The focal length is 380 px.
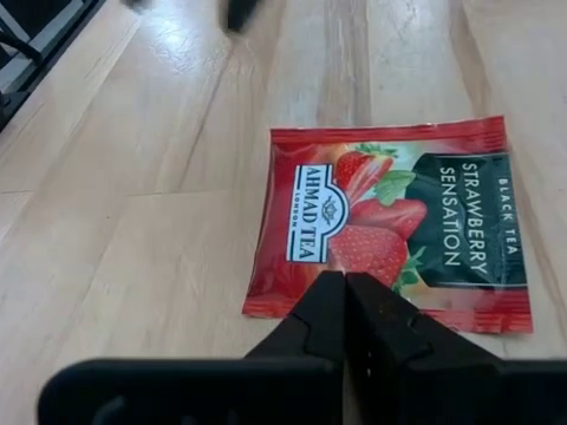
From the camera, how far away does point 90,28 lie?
21.1 cm

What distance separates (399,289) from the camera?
9.4 centimetres

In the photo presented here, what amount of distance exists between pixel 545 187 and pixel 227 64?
126 mm

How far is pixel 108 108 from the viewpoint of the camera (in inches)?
6.35

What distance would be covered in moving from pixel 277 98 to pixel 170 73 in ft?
0.17

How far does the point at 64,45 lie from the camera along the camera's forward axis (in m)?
0.21

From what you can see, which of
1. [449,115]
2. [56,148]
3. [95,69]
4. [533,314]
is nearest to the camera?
[533,314]

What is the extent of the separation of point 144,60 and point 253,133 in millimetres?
78

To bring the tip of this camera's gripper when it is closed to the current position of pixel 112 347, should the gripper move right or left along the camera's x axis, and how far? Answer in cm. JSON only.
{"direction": "left", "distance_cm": 6.2}

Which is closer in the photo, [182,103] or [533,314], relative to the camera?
[533,314]

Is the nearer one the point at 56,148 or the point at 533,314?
the point at 533,314

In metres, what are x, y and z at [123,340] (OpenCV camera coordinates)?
(-0.042, 0.034, 0.104)

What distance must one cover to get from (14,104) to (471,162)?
0.643 feet

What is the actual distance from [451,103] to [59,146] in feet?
0.47

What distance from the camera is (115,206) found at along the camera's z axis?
13.0cm

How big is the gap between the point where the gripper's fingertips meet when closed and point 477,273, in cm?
3.5

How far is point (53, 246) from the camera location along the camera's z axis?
0.12m

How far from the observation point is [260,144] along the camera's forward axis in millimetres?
133

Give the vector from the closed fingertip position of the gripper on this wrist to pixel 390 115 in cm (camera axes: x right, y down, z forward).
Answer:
(2.0, -5.3, 2.2)

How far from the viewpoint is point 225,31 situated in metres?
0.18

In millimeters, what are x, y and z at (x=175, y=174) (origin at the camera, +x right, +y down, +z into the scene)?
(-36, -13, 133)

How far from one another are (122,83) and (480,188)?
0.487 ft

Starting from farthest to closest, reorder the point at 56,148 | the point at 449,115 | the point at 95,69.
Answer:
1. the point at 95,69
2. the point at 56,148
3. the point at 449,115

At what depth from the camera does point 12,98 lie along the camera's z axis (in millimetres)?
186

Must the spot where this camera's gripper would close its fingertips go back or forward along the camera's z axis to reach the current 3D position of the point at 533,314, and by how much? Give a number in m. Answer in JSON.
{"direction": "back", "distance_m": 0.024}

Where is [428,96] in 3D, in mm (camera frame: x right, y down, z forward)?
(50, -40, 131)

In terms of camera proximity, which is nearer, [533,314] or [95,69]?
[533,314]
